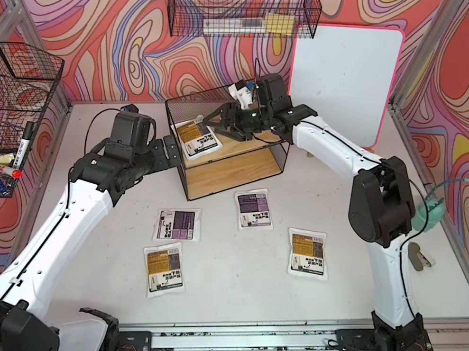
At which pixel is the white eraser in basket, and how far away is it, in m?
(242, 24), 0.844 m
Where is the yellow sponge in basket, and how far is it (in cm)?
(287, 23), 92.6 cm
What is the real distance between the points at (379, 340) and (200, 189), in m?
0.542
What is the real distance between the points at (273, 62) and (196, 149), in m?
0.463
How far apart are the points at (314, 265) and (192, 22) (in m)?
0.754
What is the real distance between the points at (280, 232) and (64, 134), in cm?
75.0
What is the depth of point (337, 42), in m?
0.917
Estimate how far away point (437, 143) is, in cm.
105.0
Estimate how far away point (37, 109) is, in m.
0.833
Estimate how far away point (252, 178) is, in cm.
102.1
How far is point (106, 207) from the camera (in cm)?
51.8
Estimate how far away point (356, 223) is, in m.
0.597
